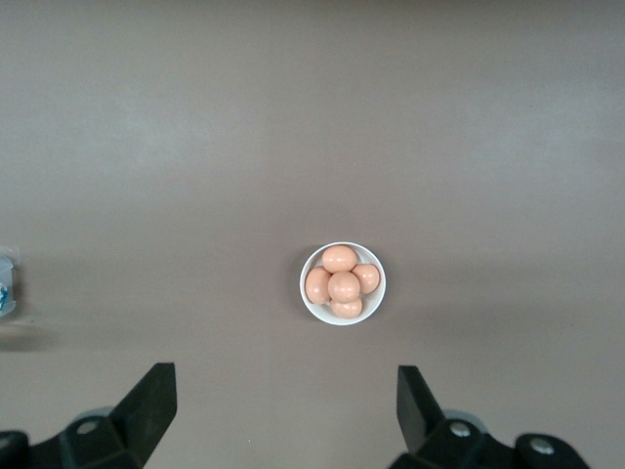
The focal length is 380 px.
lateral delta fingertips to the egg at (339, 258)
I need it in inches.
right 1.9 in
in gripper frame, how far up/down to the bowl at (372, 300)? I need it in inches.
down 2.9 in
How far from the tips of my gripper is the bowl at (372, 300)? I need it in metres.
0.381 m
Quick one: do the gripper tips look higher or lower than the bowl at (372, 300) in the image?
lower
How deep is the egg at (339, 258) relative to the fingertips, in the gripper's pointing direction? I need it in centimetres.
35.4 cm
